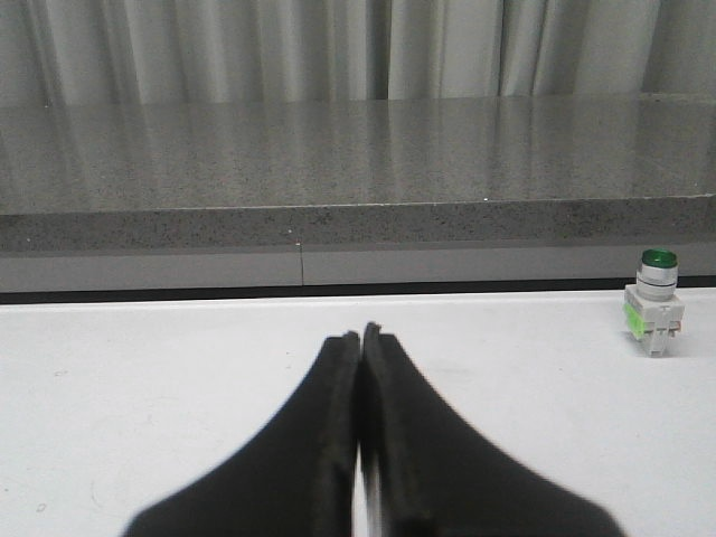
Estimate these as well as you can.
1. Tell me the distance from the viewpoint to the point at 41,331.
Options: 12.7 centimetres | 50.2 centimetres | 25.2 centimetres
50.2 centimetres
2. does the point at 589,518 exceed 4 centimetres in distance from the camera
Options: No | Yes
Yes
3. Say how far the point at 589,518 is from the point at 181,454.
Options: 72.1 centimetres | 7.9 centimetres | 16.5 centimetres | 34.5 centimetres
34.5 centimetres
